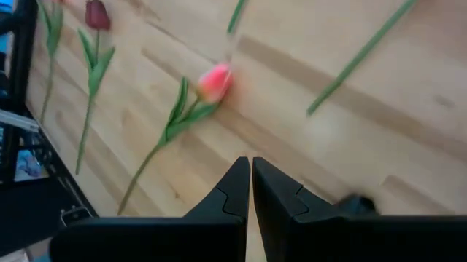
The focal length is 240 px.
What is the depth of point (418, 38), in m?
0.169
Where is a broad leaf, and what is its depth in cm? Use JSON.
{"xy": [99, 69], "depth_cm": 40.6}
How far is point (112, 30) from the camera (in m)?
0.387
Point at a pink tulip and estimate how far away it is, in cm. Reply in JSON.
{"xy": [216, 80], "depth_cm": 23.8}
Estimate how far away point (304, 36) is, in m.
0.214
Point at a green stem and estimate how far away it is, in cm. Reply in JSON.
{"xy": [368, 46], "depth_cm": 18.6}
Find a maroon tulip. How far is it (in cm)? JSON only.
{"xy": [98, 20], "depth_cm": 37.2}
